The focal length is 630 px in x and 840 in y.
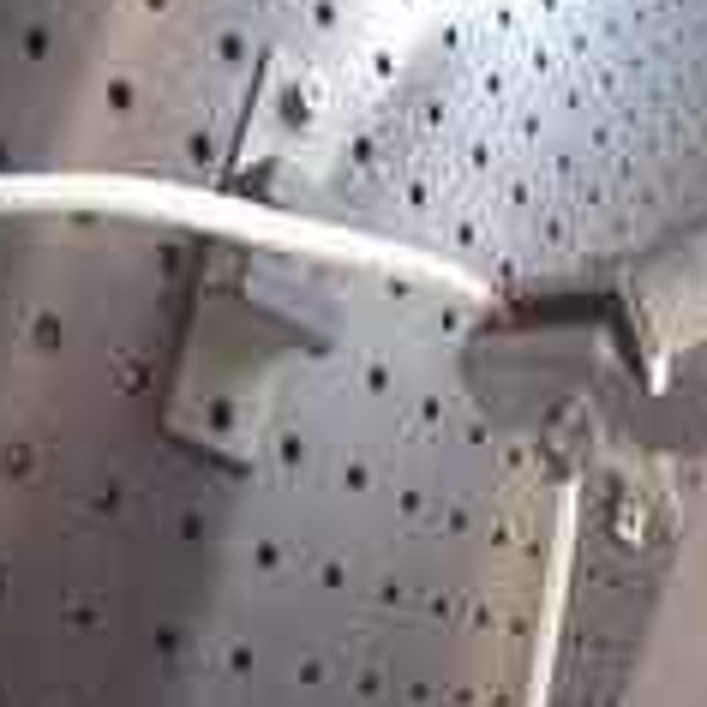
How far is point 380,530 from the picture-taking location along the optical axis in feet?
0.676

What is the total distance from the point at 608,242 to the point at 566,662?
154mm

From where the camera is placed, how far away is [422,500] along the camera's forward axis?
217mm

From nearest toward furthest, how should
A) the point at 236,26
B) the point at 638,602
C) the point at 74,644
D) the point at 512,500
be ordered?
the point at 74,644 < the point at 236,26 < the point at 512,500 < the point at 638,602

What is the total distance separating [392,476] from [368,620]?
3.7 centimetres

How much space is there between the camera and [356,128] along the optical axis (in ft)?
0.646

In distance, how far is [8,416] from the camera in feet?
0.448

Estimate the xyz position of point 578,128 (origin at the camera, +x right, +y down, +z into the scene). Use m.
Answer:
(0.104, -0.078, 0.273)

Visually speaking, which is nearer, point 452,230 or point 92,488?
point 92,488

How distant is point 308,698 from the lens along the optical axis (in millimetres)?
190

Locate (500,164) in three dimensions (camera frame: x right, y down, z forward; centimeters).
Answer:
(5.8, -5.6, 23.9)

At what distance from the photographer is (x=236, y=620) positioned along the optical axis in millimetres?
175

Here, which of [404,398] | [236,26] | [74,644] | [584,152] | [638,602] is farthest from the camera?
[638,602]

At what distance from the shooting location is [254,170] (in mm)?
155

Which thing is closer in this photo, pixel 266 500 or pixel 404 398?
pixel 266 500

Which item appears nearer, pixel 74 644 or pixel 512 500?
pixel 74 644

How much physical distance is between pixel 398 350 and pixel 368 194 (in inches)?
1.57

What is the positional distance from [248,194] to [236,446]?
0.051 metres

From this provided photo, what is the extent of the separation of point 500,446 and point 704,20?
1.015 feet

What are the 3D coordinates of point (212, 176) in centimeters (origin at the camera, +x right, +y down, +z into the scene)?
(-3.9, -3.7, 16.8)

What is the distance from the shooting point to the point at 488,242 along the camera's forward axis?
235mm

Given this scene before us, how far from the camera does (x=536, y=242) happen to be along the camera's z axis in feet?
0.830

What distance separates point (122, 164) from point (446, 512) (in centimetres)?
14.2
